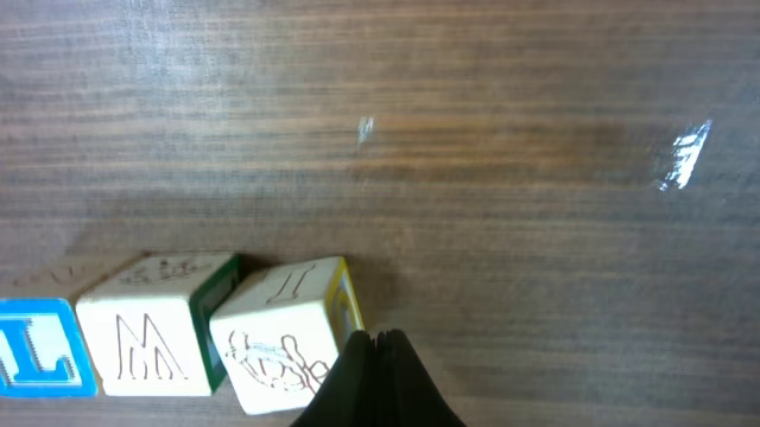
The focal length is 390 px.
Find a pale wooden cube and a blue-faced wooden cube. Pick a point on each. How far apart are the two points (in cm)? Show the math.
Pale wooden cube: pixel (144, 313), depth ≈ 9.3 cm
Blue-faced wooden cube: pixel (45, 368), depth ≈ 10.0 cm
Offset across the image ≈ 3.5 cm
Depth offset = 10.0 - 9.3 = 0.7 cm
Distance = √(offset across the image² + depth offset²) = √(3.5² + 0.7²) = 3.6 cm
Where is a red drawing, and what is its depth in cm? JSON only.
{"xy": [278, 367], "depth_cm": 9.6}
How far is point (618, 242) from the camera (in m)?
0.11
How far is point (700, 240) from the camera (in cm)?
10.7
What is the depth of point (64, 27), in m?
0.10
